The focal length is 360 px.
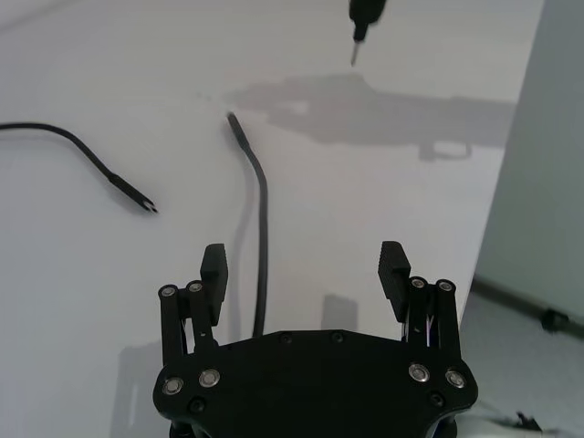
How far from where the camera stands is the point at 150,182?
9.83 inches

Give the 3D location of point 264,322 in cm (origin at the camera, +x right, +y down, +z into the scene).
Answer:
(-1.4, 5.3, 18.7)

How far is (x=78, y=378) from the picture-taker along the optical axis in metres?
0.175

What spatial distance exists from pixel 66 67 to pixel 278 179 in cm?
27.0

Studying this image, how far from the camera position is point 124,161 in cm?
26.4

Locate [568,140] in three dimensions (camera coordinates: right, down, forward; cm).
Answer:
(49.8, -14.4, 63.7)

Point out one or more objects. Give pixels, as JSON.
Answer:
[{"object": "cable", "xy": [265, 229]}]

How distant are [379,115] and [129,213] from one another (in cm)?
20.2

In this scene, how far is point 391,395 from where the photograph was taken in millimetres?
96

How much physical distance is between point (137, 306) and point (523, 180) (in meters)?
0.783

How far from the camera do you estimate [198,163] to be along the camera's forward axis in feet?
0.851

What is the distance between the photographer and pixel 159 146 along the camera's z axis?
273mm

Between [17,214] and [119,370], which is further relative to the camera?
[17,214]

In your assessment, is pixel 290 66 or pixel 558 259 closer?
pixel 290 66

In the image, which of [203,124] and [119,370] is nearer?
[119,370]

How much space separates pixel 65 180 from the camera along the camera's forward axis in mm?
254

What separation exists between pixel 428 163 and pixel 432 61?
0.504 feet

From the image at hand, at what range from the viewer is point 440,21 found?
0.403 m
